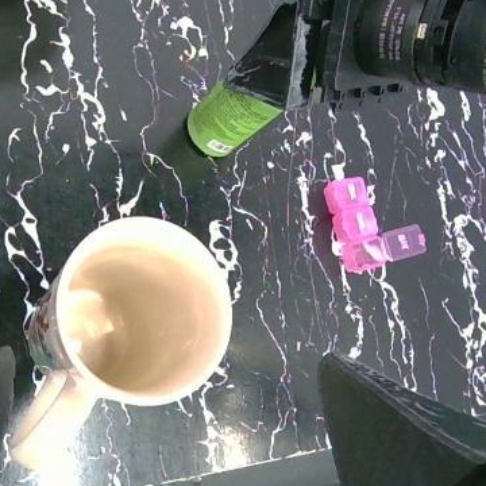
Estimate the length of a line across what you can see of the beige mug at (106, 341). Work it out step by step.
Real size ≈ 7.4 cm
Opposite edges: (66, 263), (138, 403)
Apparent size = √((138 - 66)² + (403 - 263)²) = 157 px
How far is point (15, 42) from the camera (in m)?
0.399
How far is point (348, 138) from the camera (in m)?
0.529
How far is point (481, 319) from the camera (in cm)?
56.4
